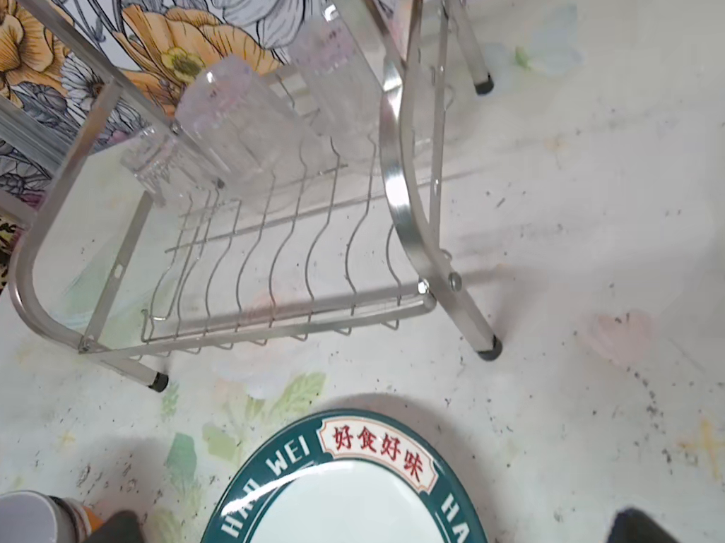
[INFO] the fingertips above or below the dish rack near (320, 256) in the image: below
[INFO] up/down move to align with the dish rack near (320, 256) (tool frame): down: 9.6 centimeters
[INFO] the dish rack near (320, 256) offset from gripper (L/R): left: 4.4 centimeters
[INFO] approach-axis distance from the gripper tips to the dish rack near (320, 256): 31.9 centimeters
